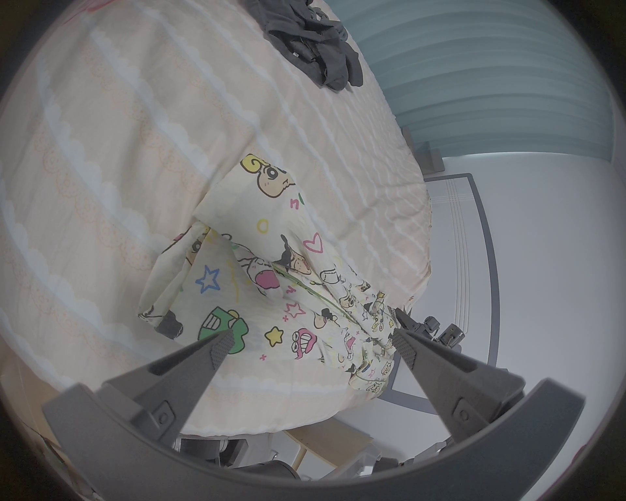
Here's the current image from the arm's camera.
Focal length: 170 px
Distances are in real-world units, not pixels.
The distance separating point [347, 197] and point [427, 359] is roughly 0.290 meters.
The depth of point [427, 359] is 0.059 meters.
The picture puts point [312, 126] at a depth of 0.234 meters.
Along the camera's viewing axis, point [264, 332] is 0.160 meters out.
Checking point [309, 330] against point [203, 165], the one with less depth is point [203, 165].
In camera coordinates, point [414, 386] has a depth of 0.530 meters.
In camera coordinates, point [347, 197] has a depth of 0.307 meters.
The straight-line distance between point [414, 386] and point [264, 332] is 0.786 meters.
